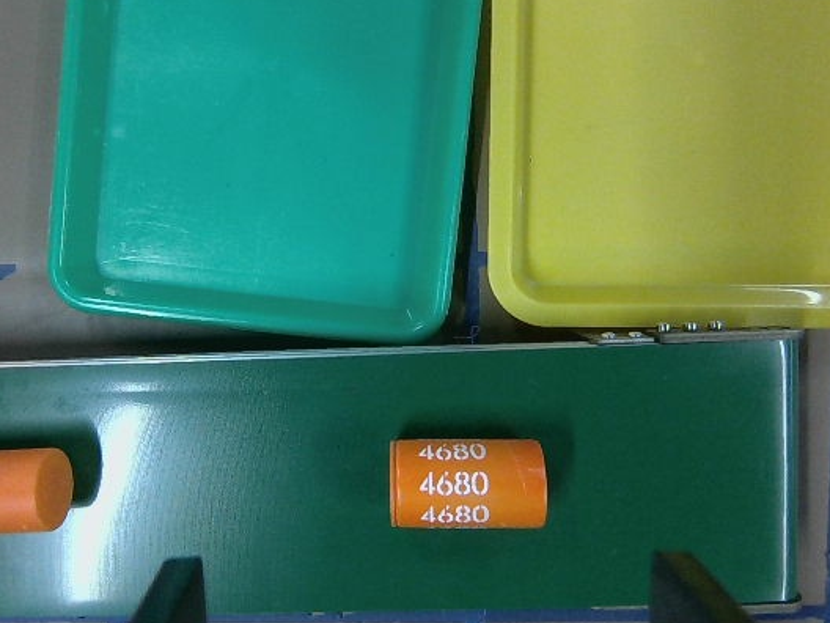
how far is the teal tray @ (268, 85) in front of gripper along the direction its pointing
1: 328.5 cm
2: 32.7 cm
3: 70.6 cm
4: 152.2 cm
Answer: 2
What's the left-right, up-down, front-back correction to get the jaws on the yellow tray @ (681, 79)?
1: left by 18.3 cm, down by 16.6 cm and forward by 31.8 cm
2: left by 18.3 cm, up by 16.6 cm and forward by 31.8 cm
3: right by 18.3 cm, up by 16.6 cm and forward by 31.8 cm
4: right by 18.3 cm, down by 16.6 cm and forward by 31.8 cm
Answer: 3
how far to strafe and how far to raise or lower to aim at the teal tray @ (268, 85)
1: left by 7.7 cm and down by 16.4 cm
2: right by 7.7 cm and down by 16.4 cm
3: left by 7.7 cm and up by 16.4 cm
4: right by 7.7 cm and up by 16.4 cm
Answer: 3
